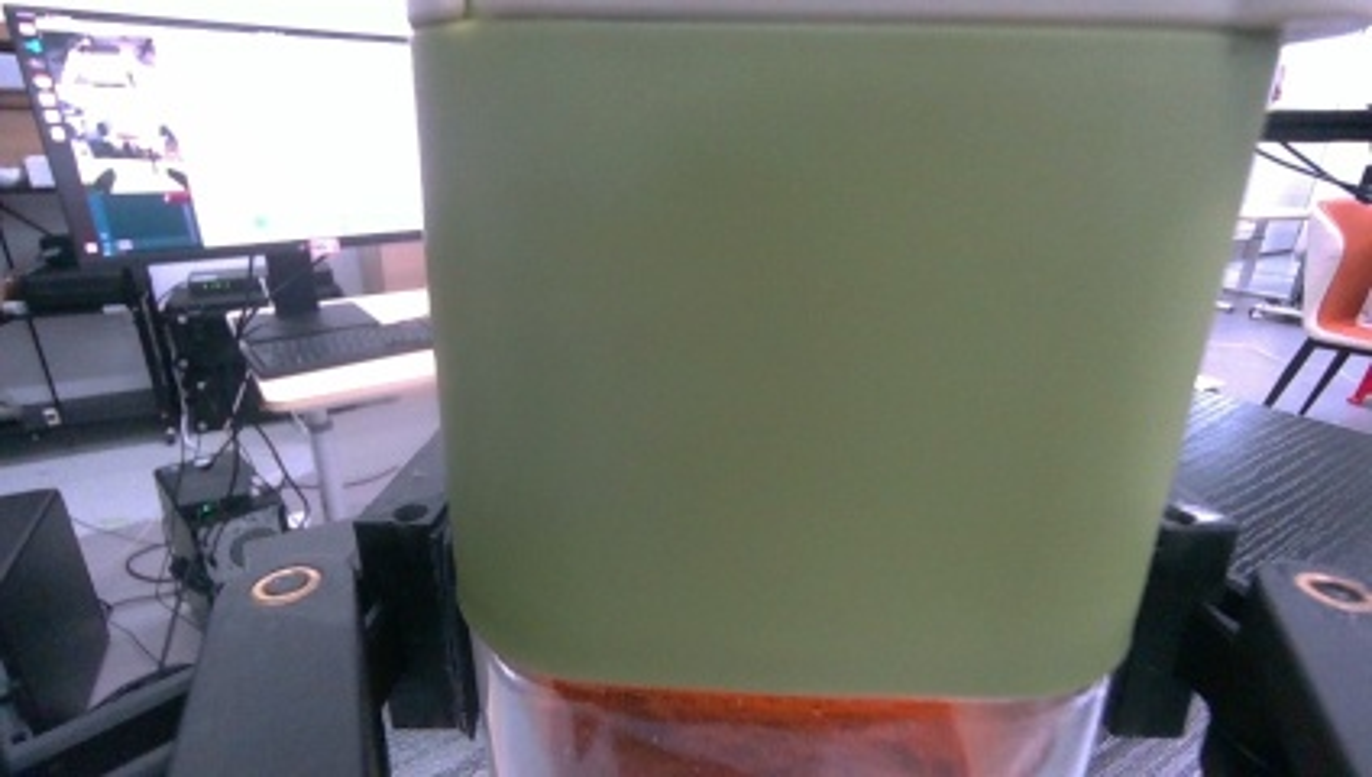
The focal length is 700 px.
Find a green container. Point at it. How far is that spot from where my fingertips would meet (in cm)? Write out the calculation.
Where the fingertips would meet: pixel (751, 429), depth: about 11.2 cm
Green container: pixel (829, 250), depth: about 5.2 cm
Ahead = object depth - fingertip depth = 5.2 - 11.2 = -6.0 cm
Right of the fingertips: about 0.0 cm
Down from the fingertips: about -1.7 cm
Distance = sqrt(ahead^2 + right^2 + down^2) = sqrt((-6.0)^2 + 0.0^2 + (-1.7)^2) = 6.2 cm
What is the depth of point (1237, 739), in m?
0.07
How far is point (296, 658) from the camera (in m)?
0.06
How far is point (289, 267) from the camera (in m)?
1.28
